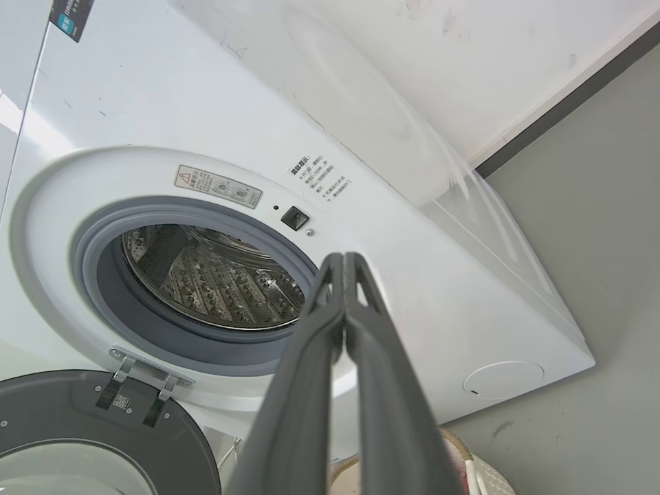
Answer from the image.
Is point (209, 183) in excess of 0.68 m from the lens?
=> no
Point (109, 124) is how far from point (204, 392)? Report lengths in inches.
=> Estimated: 19.2 in.
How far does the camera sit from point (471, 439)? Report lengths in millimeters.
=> 560 mm or so.
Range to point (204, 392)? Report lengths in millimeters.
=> It's 607 mm away.
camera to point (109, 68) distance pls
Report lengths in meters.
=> 0.253 m, roughly.
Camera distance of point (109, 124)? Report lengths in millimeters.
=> I'd estimate 282 mm.
